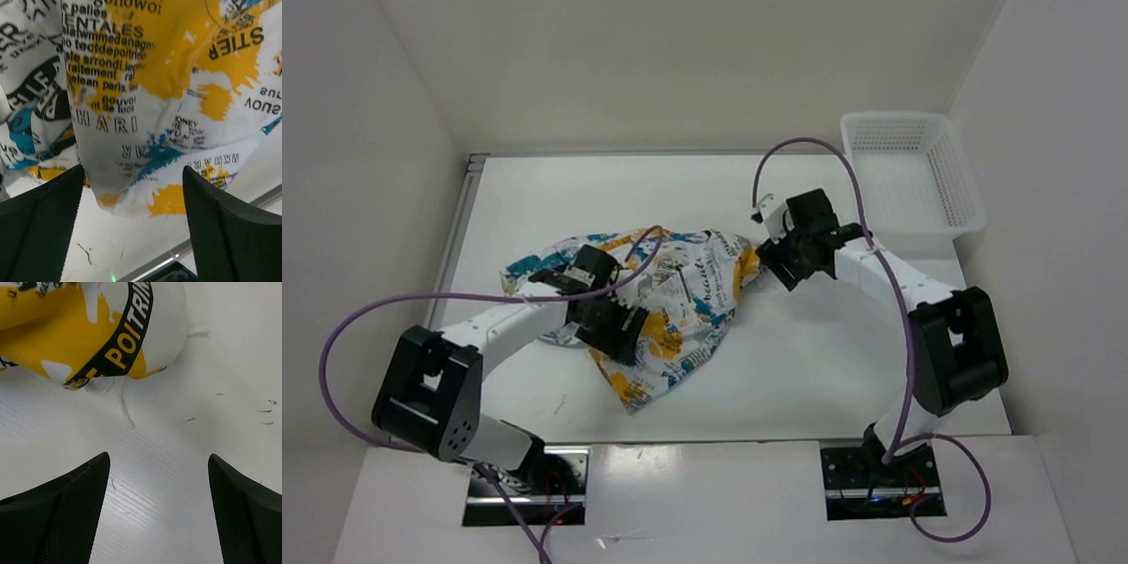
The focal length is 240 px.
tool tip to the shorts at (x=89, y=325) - 8.3 cm
